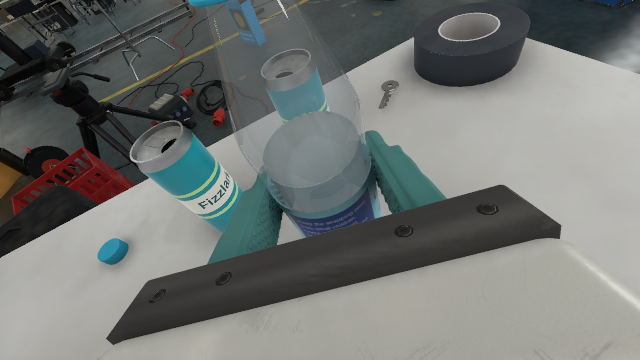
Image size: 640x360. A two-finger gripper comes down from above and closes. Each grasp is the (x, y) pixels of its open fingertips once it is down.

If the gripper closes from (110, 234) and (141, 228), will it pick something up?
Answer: No

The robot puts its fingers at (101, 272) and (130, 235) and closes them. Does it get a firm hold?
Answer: Yes

